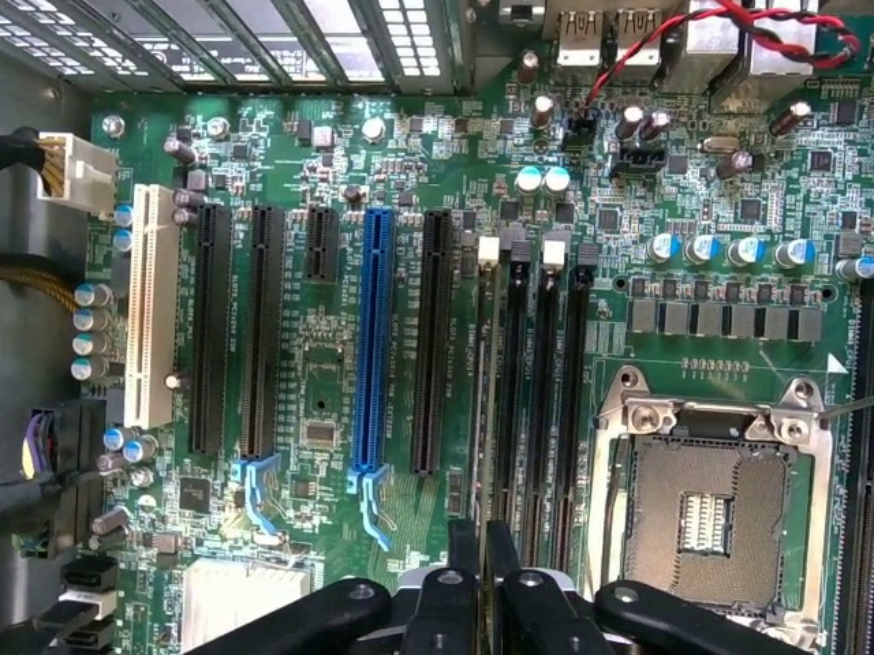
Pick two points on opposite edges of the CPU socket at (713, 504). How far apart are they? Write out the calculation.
True size: about 7.8 cm
Edges: (590, 494), (828, 514)
Apparent size = sqrt((828 - 590)^2 + (514 - 494)^2) = 239 px
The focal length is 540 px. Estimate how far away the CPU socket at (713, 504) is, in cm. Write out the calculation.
Depth = focal length * true size / apparent size = 540 * 7.8 / 239 = 17.6 cm
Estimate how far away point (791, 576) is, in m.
0.178
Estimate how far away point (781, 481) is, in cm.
17.6
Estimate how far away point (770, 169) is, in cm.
17.7
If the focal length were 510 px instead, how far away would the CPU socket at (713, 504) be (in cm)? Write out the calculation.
Depth = focal length * true size / apparent size = 510 * 7.8 / 239 = 16.6 cm
